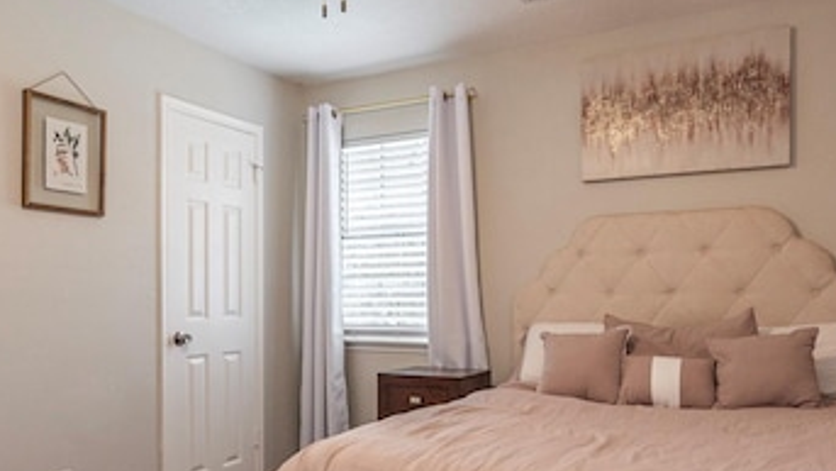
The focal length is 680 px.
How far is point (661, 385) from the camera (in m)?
2.627
